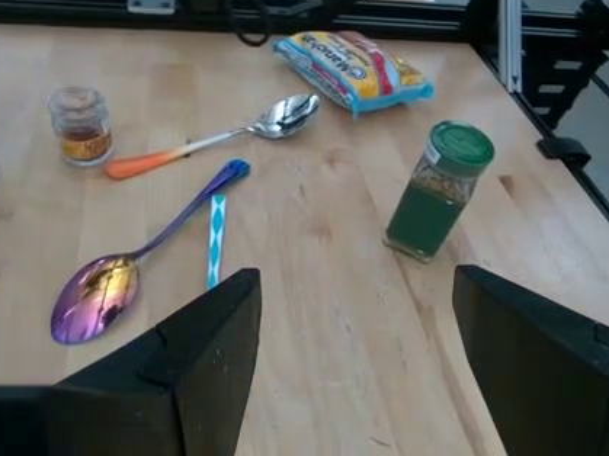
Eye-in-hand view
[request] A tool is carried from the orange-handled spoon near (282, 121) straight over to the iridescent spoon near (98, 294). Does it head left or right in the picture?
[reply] left
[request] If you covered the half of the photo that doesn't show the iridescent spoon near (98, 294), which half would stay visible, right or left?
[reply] left
